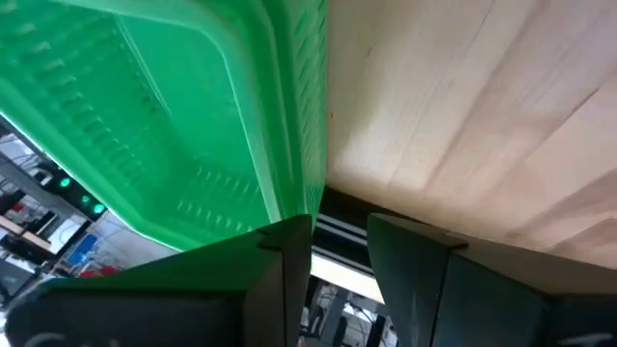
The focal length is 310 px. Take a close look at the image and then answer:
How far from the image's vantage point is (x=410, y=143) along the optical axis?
0.501ft

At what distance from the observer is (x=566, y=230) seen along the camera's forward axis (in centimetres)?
15.6

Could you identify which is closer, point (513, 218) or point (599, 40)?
point (599, 40)

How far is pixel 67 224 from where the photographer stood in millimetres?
3045

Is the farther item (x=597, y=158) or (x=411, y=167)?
(x=411, y=167)

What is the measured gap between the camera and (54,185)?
105.94 inches

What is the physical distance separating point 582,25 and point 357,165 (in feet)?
0.372

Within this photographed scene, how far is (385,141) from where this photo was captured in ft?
0.520

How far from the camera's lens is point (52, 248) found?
296.5 cm

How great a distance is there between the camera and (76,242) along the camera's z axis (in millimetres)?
3141

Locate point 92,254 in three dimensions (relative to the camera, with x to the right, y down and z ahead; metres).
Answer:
(-2.402, 0.865, 3.389)

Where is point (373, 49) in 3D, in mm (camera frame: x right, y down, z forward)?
(25, -50, 122)

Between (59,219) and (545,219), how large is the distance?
380.8 centimetres

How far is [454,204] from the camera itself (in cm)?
17.6

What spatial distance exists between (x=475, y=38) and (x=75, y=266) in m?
4.173

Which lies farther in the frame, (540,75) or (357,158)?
(357,158)

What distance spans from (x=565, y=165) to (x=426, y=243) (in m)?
0.100

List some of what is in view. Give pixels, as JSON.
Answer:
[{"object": "green basket", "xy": [145, 125]}]
